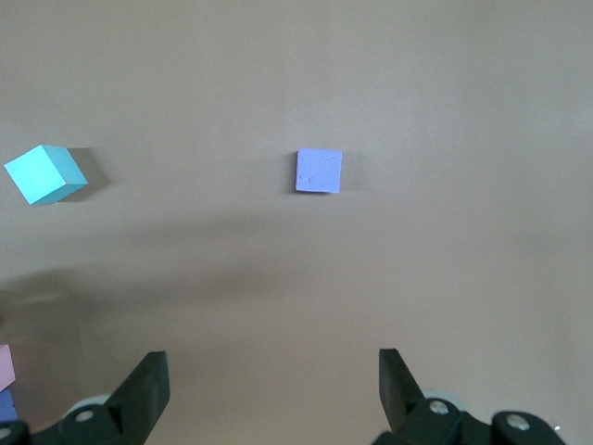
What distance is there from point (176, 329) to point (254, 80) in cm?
41.4

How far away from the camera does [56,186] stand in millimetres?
489

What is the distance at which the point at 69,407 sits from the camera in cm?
59.0

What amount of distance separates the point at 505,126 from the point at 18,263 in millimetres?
801

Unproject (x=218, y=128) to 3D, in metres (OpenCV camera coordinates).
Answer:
(-0.123, -0.146, 0.547)

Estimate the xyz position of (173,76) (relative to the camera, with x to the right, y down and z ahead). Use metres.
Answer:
(-0.187, -0.221, 0.535)

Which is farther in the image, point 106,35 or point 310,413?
point 310,413

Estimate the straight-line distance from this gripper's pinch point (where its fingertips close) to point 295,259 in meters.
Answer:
0.415

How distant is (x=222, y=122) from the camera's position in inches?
21.52

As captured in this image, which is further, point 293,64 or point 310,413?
point 310,413

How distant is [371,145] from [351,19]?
191 millimetres

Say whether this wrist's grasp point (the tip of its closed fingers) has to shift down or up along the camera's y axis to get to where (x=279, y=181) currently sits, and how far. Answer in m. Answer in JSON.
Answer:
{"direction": "up", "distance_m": 0.127}

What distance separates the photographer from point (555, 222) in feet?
1.944

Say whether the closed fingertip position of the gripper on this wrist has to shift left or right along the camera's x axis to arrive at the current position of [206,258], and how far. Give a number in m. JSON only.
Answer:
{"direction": "left", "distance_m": 0.136}

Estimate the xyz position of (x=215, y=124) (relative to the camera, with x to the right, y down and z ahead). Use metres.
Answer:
(-0.127, -0.152, 0.546)

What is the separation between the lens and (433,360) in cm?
61.3

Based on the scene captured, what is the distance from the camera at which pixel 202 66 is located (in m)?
0.535

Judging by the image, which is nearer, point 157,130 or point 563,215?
point 157,130

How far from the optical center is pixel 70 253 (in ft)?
1.835

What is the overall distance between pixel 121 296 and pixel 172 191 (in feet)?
0.620

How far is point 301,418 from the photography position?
614 millimetres

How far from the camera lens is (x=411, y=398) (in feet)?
0.376

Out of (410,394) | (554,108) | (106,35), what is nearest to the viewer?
(410,394)

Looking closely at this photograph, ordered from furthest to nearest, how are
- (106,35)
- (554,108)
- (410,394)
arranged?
(554,108) → (106,35) → (410,394)

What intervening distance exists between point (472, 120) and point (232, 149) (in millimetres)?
381

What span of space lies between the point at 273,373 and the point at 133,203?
1.173 feet

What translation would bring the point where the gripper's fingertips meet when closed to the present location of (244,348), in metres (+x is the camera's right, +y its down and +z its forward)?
(-0.079, 0.146, 0.430)
